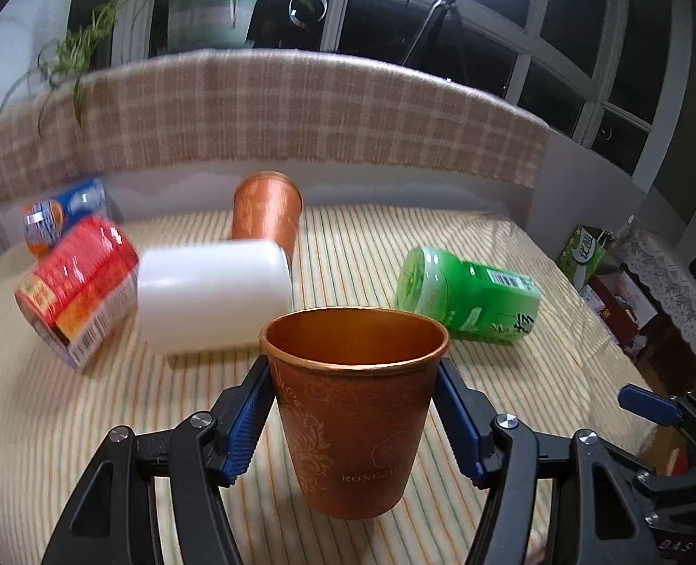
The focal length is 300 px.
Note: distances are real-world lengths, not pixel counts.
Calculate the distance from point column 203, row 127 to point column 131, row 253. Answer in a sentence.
The straight-line distance between point column 203, row 127 and point column 131, row 253 is 7 inches.

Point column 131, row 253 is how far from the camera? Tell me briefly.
Point column 131, row 253 sits 7 inches from the camera.

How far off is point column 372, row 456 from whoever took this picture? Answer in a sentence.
Point column 372, row 456 appears at a camera distance of 3 inches.

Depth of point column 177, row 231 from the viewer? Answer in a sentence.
From where the picture was taken, point column 177, row 231 is about 12 inches away.

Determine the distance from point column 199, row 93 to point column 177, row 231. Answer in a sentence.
Between point column 199, row 93 and point column 177, row 231, the distance is 6 inches.

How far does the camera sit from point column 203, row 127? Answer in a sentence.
From the lens, point column 203, row 127 is about 11 inches away.

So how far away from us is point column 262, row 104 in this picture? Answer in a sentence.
The z-distance from the camera to point column 262, row 104 is 11 inches.

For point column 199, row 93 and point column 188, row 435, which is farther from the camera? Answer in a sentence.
In terms of distance to the camera, between point column 199, row 93 and point column 188, row 435 the larger belongs to point column 199, row 93.

